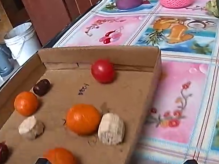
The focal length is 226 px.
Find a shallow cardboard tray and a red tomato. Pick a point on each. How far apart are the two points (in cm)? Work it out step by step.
Shallow cardboard tray: pixel (141, 69), depth ~ 29.4 cm
Red tomato: pixel (103, 71), depth ~ 28.1 cm
Difference in the image plane ~ 4.9 cm
Depth difference = 29.4 - 28.1 = 1.3 cm
Total distance = sqrt(difference in the image plane**2 + depth difference**2) = sqrt(4.9**2 + 1.3**2) = 5.1 cm
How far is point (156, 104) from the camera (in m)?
0.252
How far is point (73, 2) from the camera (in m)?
1.422
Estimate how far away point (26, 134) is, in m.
0.242
